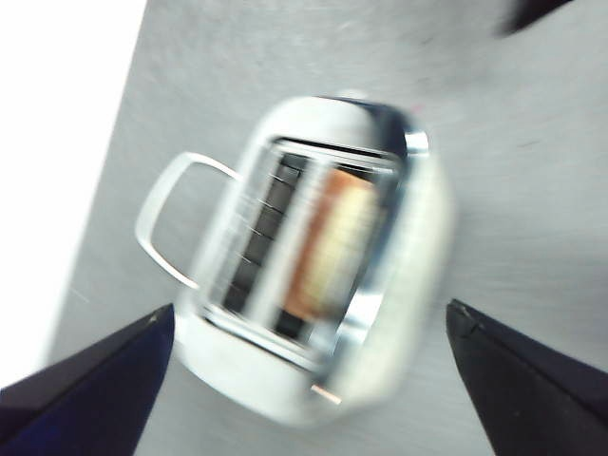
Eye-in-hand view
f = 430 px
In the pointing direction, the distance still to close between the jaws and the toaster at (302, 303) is 17.0cm.
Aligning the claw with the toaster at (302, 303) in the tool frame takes 0.7cm to the left and 9.0cm down.
